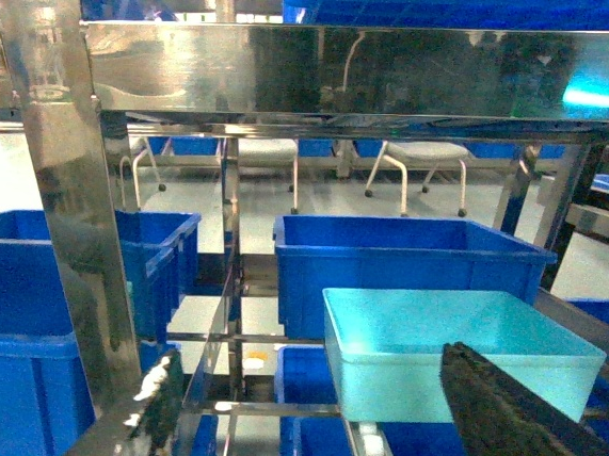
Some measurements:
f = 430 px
Work out how much the end effector should move sideways and vertically to point at the royal-blue bin near (7, 399). I need it in m. Just the number. Count left and up as positive.
0.249, -0.231
What distance along the pointing axis separates the jaws from the royal-blue bin near (7, 399) in m? Just the number.
0.198
